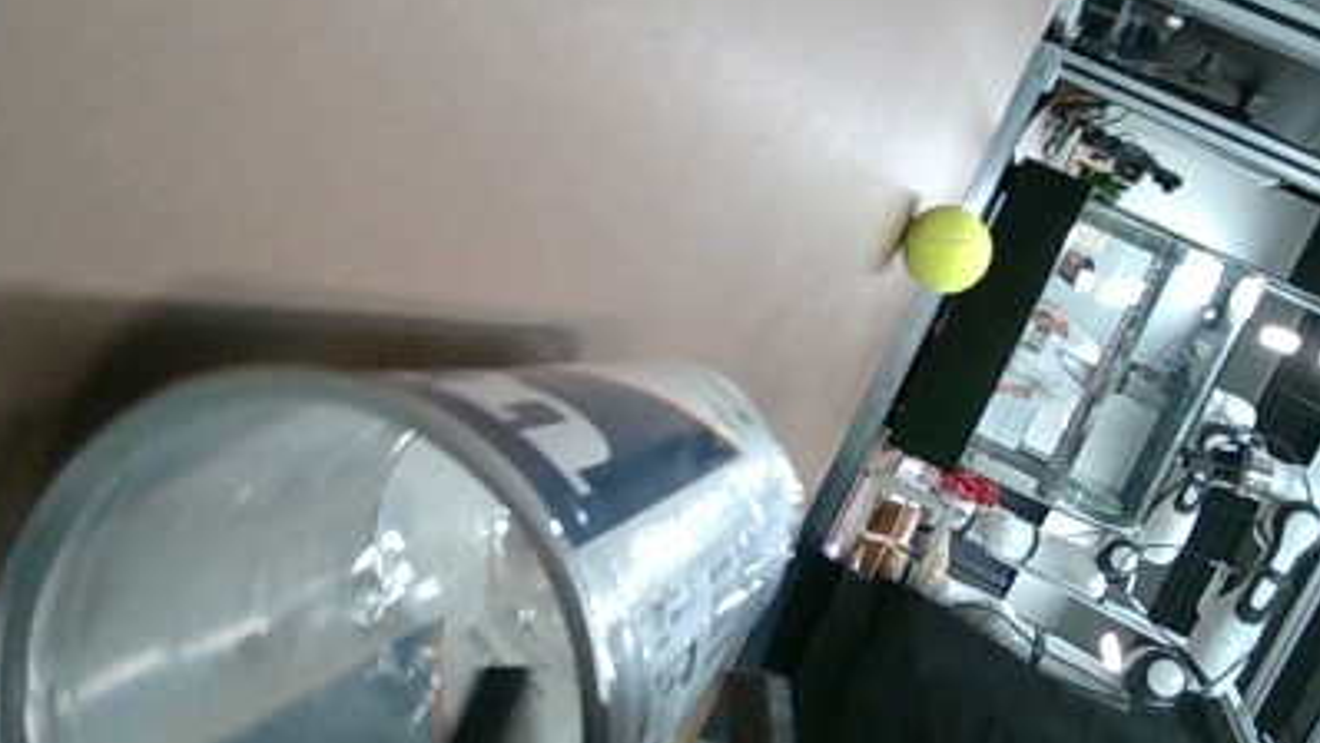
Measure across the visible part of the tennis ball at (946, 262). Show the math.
True size: about 6.5 cm
Edges: (946, 207), (946, 293)
Size in pixels = 293 - 207 = 86 px
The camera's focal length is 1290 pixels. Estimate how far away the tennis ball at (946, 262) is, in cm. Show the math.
Distance from the camera = focal length * true size / size in pixels = 1290 * 6.5 / 86 = 97.5 cm
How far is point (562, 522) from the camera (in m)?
0.148
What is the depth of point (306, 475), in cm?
19.1
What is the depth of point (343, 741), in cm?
19.4
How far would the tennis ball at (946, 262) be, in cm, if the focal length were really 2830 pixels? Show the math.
Distance from the camera = focal length * true size / size in pixels = 2830 * 6.5 / 86 = 213.9 cm
